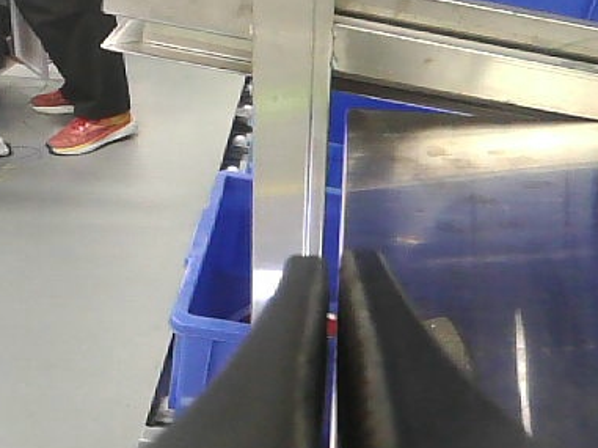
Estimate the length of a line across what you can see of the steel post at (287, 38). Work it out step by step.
Real size ≈ 6.2 cm
Edge pixels: (253, 38), (331, 39)
Apparent size = √((331 − 253)² + (39 − 38)²) = 78 px
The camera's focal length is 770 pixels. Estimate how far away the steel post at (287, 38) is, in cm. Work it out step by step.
Distance = focal length × real size ÷ apparent size = 770 × 6.2 ÷ 78 = 61.2 cm
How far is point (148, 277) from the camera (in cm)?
185.3
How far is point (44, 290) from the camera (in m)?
1.783
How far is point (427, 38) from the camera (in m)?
0.639
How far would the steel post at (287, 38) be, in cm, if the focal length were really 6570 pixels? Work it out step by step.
Distance = focal length × real size ÷ apparent size = 6570 × 6.2 ÷ 78 = 522.2 cm
